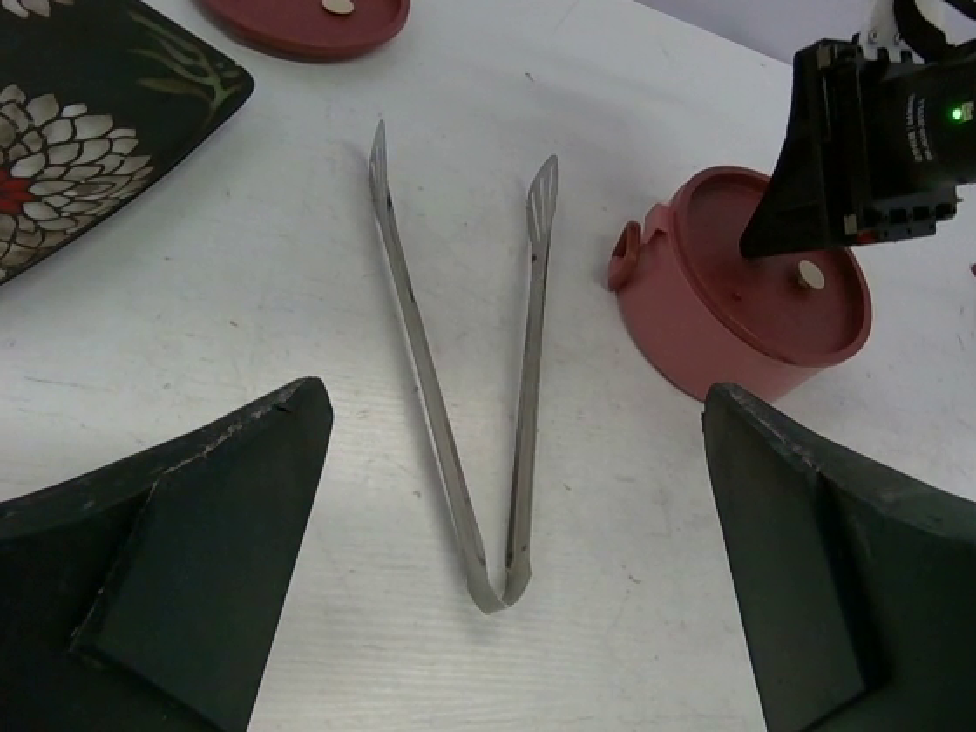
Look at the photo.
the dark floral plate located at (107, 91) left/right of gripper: left
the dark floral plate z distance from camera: 36.1cm
